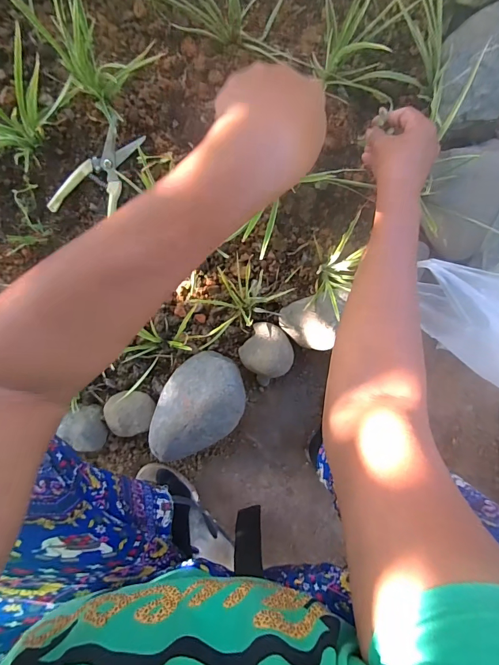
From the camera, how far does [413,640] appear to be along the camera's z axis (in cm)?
17.3

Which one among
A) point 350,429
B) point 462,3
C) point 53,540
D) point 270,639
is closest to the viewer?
point 270,639

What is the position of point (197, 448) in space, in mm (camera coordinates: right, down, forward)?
(-81, 180, 571)

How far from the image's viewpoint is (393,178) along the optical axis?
1.266 feet

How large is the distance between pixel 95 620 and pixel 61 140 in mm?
605

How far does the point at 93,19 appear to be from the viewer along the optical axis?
0.533 metres

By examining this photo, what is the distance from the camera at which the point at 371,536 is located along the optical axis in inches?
8.81

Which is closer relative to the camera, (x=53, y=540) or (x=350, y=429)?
(x=350, y=429)

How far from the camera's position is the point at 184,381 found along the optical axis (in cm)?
56.3

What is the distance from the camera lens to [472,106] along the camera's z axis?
1.548 ft

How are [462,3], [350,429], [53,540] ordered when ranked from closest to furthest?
[350,429] < [53,540] < [462,3]

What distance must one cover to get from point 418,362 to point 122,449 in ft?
1.717

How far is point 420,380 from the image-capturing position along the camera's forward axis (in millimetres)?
327

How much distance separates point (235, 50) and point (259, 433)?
60.0 centimetres

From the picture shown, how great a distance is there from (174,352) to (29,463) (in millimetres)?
388

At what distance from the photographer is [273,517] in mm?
688

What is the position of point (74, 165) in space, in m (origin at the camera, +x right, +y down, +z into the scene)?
(-0.269, -0.257, 0.563)

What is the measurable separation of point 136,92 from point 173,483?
0.636 metres

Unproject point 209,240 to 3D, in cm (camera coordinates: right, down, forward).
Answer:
(-2.5, -5.8, 23.0)

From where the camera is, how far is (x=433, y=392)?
0.600 m

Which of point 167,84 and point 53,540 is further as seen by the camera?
point 167,84

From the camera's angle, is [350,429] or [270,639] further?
[350,429]

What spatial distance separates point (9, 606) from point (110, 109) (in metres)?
0.598
